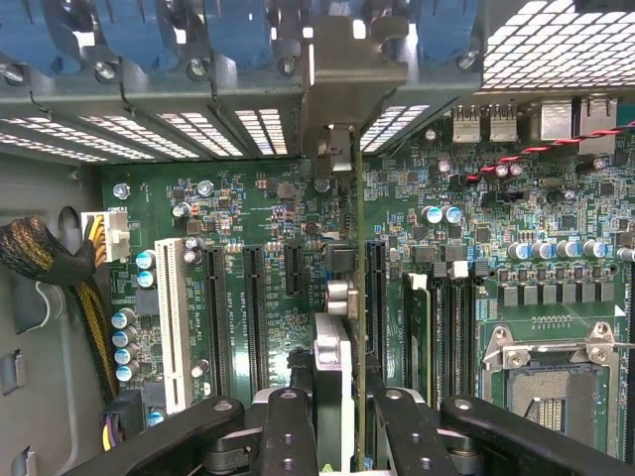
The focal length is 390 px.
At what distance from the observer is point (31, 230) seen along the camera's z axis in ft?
0.428

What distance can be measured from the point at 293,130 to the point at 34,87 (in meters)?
0.072

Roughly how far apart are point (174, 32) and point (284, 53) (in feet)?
0.076

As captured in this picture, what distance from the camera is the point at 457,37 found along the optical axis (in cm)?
7.9

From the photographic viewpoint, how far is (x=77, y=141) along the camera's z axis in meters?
0.132

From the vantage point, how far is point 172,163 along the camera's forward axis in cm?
19.4

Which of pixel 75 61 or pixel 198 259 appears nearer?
pixel 75 61

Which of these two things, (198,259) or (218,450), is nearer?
(218,450)

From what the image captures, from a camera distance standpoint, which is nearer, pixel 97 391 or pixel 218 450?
pixel 218 450

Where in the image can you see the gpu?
(349, 297)

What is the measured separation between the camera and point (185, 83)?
0.287 feet

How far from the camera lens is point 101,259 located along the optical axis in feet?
0.553

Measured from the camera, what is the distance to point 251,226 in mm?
198

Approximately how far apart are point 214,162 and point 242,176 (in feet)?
0.050

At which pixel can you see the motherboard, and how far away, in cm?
(259, 228), 19.8 cm

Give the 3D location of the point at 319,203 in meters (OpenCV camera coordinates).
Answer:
(0.002, -0.020, 0.199)

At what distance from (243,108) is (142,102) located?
2.4cm

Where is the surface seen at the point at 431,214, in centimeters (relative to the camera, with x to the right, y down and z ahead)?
(5.7, -1.4, 19.4)

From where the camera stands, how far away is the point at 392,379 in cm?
20.4
